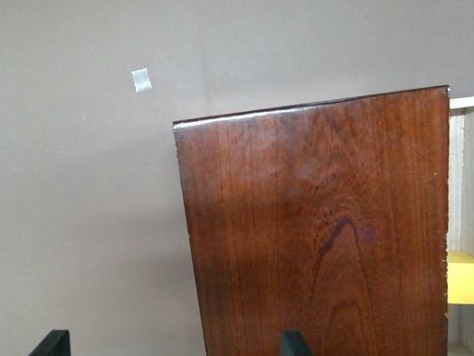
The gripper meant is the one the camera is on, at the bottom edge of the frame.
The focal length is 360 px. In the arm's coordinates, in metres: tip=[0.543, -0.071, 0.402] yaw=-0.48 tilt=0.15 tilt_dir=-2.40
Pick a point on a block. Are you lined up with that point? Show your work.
Block: pixel (466, 278)
Going straight down, the gripper lands at: (197, 224)
Offset right in the image ≈ 0.311 m
Offset up in the image ≈ -0.085 m
Image right, in the arm's axes = (cos(yaw), sin(yaw)) = (cos(-0.48), sin(-0.48)) = (0.887, -0.462)
Image up, in the arm's axes = (-sin(yaw), cos(yaw)) = (0.462, 0.887)
Move = offset right × image right + offset up × image up = 0.311 × (0.887, -0.462) + (-0.085) × (0.462, 0.887) = (0.237, -0.219) m
Target = tip + move = (0.543, -0.071) + (0.237, -0.219) = (0.780, -0.290) m
Length of the move = √(0.237² + (-0.219)²) = 0.323 m
Lined up (within 0.02 m)? 0.323 ≥ 0.02, so no
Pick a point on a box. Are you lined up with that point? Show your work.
Box: pixel (324, 242)
Going straight down, the gripper lands at: (197, 224)
Offset right in the image ≈ 0.127 m
Offset up in the image ≈ -0.021 m
Image right, in the arm's axes = (cos(yaw), sin(yaw)) = (cos(-0.48), sin(-0.48)) = (0.887, -0.462)
Image up, in the arm's axes = (-sin(yaw), cos(yaw)) = (0.462, 0.887)
Move = offset right × image right + offset up × image up = 0.127 × (0.887, -0.462) + (-0.021) × (0.462, 0.887) = (0.103, -0.077) m
Target = tip + move = (0.543, -0.071) + (0.103, -0.077) = (0.646, -0.148) m
Length of the move = √(0.103² + (-0.077)²) = 0.129 m
Lined up (within 0.02 m)? 0.129 ≥ 0.02, so no
